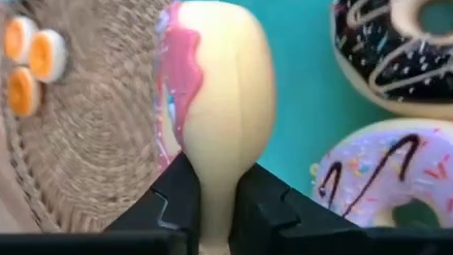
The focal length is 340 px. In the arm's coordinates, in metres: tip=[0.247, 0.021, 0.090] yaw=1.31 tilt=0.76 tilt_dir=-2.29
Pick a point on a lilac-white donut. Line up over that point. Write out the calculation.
Lilac-white donut: pixel (418, 185)
Spot straight below the gripper: (312, 135)
Gap right in the image ≈ 0.050 m
Gap up in the image ≈ -0.009 m
Image right, in the arm's axes = (cos(yaw), sin(yaw)) = (cos(1.31), sin(1.31)) = (0.258, 0.966)
Image up, in the arm's axes = (-sin(yaw), cos(yaw)) = (-0.966, 0.258)
Move = gap right × image right + gap up × image up = 0.050 × (0.258, 0.966) + (-0.009) × (-0.966, 0.258) = (0.022, 0.046) m
Goal = tip + move = (0.247, 0.021) + (0.022, 0.046) = (0.269, 0.067) m
Distance to move = √(0.022² + 0.046²) = 0.051 m
Lined up before the move (within 0.02 m)? 0.051 ≥ 0.02, so no
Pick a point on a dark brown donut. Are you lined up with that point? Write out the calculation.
Dark brown donut: pixel (433, 16)
Spot straight below the gripper: (312, 135)
Gap right in the image ≈ 0.051 m
Gap up in the image ≈ 0.053 m
Image right, in the arm's axes = (cos(yaw), sin(yaw)) = (cos(1.31), sin(1.31)) = (0.258, 0.966)
Image up, in the arm's axes = (-sin(yaw), cos(yaw)) = (-0.966, 0.258)
Move = gap right × image right + gap up × image up = 0.051 × (0.258, 0.966) + 0.053 × (-0.966, 0.258) = (-0.038, 0.063) m
Goal = tip + move = (0.247, 0.021) + (-0.038, 0.063) = (0.209, 0.084) m
Distance to move = √((-0.038)² + 0.063²) = 0.074 m
Lined up (within 0.02 m)? 0.074 ≥ 0.02, so no
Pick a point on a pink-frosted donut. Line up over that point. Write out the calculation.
Pink-frosted donut: pixel (211, 99)
Spot straight below the gripper: (312, 135)
Gap right in the image ≈ 0.018 m (measured in the arm's xy plane; from this camera angle, the point appears left of the landing spot)
Gap up in the image ≈ 0.021 m
Image right, in the arm's axes = (cos(yaw), sin(yaw)) = (cos(1.31), sin(1.31)) = (0.258, 0.966)
Image up, in the arm's axes = (-sin(yaw), cos(yaw)) = (-0.966, 0.258)
Move = gap right × image right + gap up × image up = 0.018 × (0.258, 0.966) + 0.021 × (-0.966, 0.258) = (-0.016, 0.023) m
Goal = tip + move = (0.247, 0.021) + (-0.016, 0.023) = (0.231, 0.044) m
Distance to move = √((-0.016)² + 0.023²) = 0.028 m
Lined up before the move (within 0.02 m)? 0.028 ≥ 0.02, so no
